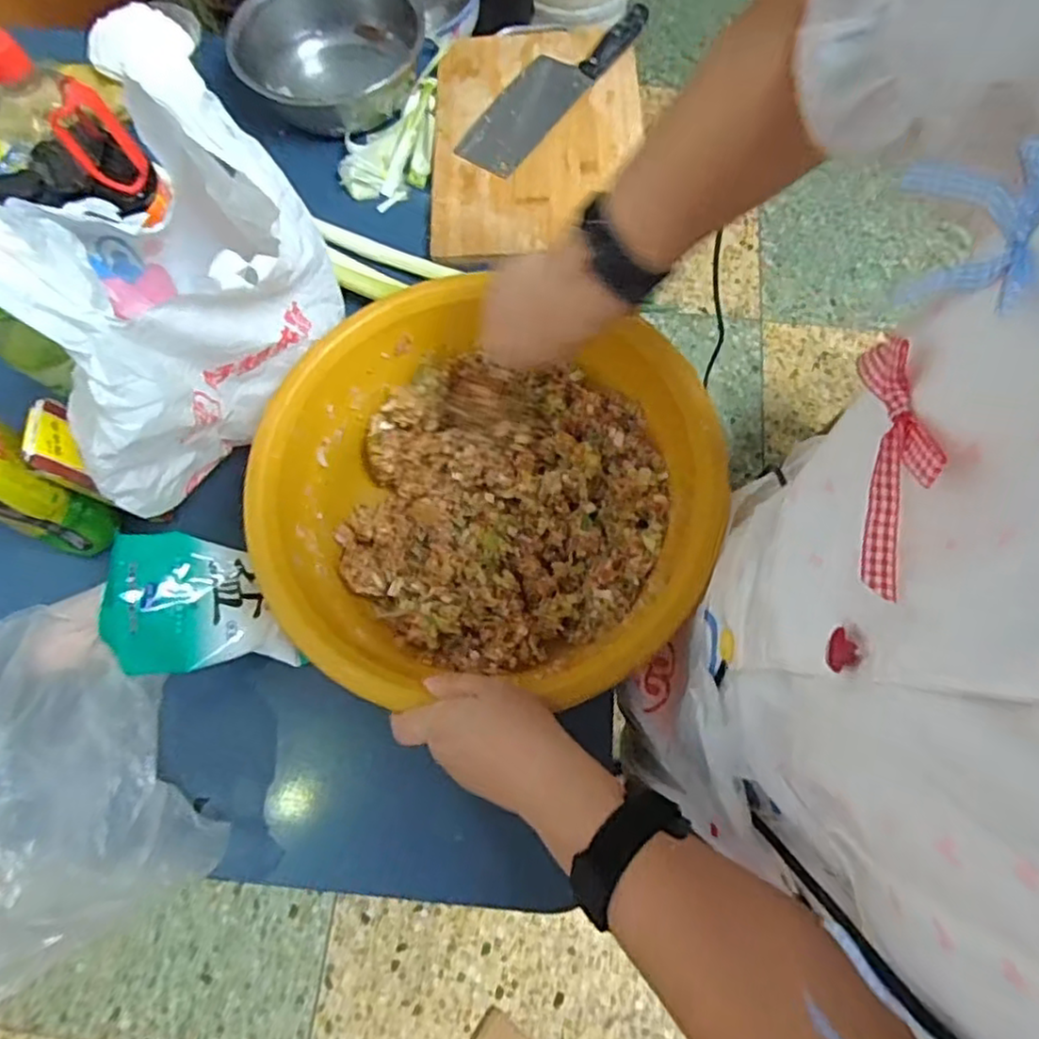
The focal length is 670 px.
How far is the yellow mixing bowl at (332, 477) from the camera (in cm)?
54.1
